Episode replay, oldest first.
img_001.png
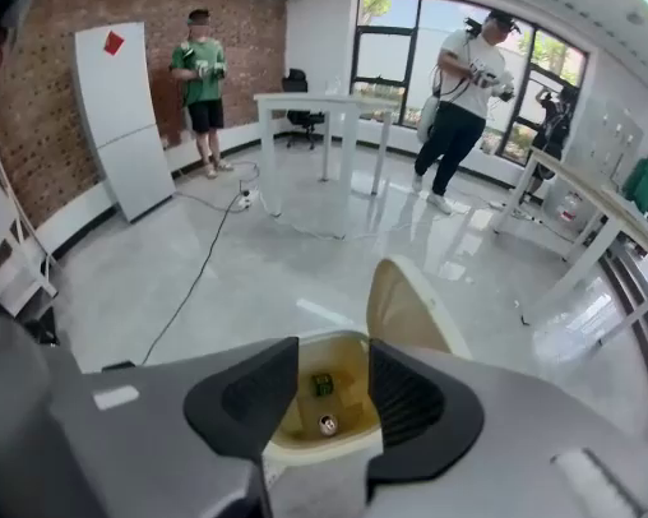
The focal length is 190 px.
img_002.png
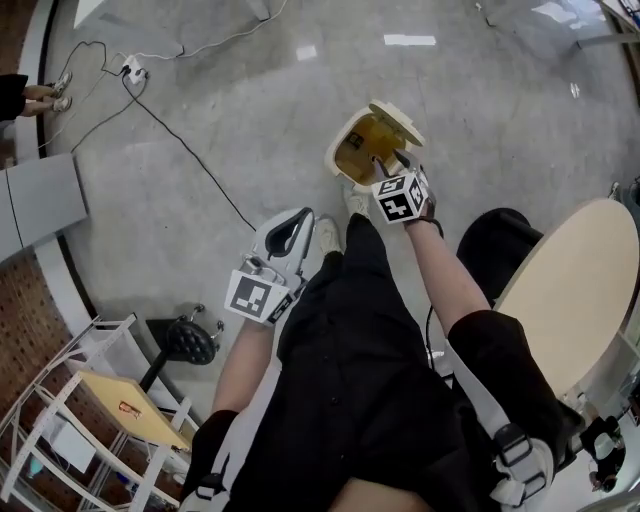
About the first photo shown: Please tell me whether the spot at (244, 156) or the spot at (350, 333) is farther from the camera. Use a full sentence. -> Checking the spot at (244, 156) against the spot at (350, 333), the farther from the camera turns out to be the spot at (244, 156).
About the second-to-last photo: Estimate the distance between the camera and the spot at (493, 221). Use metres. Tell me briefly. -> The scene depth at the spot at (493, 221) is 1.38 m.
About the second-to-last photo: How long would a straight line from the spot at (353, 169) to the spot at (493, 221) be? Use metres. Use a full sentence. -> The distance from the spot at (353, 169) to the spot at (493, 221) is 1.53 m.
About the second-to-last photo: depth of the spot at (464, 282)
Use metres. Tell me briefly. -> The scene depth at the spot at (464, 282) is 0.91 m.
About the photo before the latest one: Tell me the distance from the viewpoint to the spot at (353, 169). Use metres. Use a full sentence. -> The spot at (353, 169) has a depth from the camera of 1.97 m.
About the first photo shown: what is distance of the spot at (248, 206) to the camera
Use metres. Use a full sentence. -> The distance from the camera to the spot at (248, 206) is 1.36 m.
